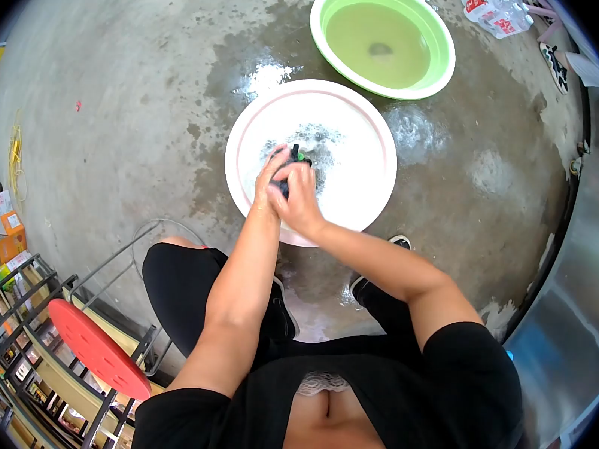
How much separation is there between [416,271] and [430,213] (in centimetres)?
37.3

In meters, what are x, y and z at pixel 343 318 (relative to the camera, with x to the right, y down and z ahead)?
(0.156, 0.332, 0.755)

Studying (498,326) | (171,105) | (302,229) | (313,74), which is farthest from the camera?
(498,326)

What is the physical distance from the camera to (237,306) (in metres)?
0.32

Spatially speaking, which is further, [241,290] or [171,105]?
[171,105]

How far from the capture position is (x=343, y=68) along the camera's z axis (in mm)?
379

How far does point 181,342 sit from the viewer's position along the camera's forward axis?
1.157 ft

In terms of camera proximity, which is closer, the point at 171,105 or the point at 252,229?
the point at 252,229

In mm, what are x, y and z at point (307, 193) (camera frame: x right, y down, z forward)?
(12, -50, 371)

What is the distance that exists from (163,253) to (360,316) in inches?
26.41

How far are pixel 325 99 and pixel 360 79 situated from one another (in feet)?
0.28

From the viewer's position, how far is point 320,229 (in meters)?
0.37

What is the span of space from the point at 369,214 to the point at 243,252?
0.28m

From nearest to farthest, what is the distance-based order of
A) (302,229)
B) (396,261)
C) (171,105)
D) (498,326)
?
(396,261), (302,229), (171,105), (498,326)

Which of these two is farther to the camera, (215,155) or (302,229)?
(215,155)

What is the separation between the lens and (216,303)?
32.0 centimetres

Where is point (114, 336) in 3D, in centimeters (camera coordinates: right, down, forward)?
(-81.4, 48.5, 67.3)

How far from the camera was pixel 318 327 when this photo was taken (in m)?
0.77

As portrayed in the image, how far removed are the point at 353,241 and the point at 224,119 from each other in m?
0.45

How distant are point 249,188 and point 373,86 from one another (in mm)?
350

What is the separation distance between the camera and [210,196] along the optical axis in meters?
0.61

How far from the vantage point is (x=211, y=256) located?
0.39m

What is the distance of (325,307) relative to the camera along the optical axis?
73.5cm
